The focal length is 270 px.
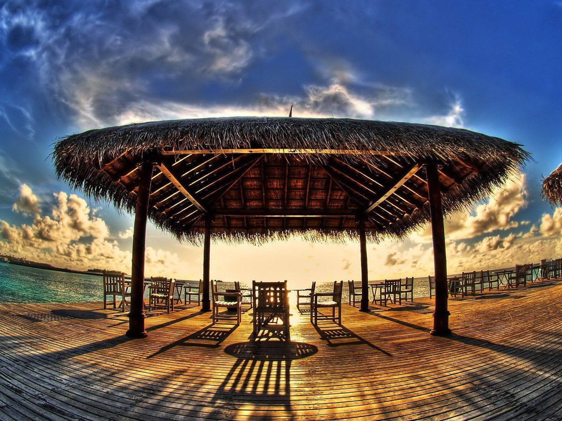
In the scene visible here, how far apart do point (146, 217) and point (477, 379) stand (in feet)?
17.5

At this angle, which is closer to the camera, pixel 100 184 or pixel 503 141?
pixel 503 141

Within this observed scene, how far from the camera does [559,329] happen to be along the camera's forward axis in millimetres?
4719

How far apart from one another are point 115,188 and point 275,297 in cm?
462

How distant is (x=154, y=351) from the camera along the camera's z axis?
12.4 ft

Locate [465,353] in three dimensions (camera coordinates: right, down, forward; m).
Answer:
(2.54, 1.97, 3.67)

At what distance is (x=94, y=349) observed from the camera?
3799mm

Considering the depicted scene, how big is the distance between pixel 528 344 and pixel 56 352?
6734 mm

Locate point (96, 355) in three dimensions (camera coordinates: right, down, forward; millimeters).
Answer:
(-2452, 1926, 3537)

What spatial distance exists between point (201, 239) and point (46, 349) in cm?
680

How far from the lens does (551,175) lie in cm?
1058

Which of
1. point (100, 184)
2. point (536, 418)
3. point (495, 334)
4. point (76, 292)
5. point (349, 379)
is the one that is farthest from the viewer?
point (76, 292)

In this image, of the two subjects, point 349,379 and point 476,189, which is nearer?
point 349,379

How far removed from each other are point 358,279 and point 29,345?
4608cm

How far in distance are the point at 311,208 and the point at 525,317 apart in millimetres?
5959

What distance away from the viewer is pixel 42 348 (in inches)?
148

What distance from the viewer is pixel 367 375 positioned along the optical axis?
2.96 m

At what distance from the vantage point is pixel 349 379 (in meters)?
2.86

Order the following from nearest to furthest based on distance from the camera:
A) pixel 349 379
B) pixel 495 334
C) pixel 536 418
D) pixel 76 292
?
pixel 536 418 < pixel 349 379 < pixel 495 334 < pixel 76 292

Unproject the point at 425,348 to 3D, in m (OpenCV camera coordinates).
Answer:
(2.12, 2.04, 3.93)

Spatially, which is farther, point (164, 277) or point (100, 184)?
point (164, 277)

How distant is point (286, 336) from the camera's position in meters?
4.65

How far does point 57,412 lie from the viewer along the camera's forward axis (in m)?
2.10
